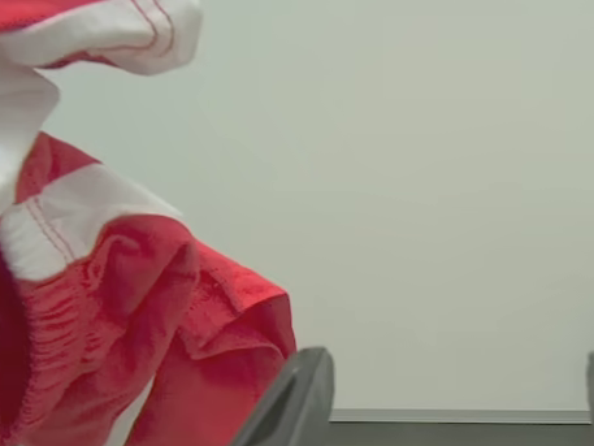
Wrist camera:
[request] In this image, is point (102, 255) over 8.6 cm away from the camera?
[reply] yes
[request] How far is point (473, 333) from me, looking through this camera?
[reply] around 72.7 cm
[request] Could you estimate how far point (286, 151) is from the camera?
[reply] around 72.3 cm
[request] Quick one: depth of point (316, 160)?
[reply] around 71.6 cm
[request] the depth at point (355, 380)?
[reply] around 79.5 cm
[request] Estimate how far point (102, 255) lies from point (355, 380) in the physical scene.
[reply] around 64.5 cm
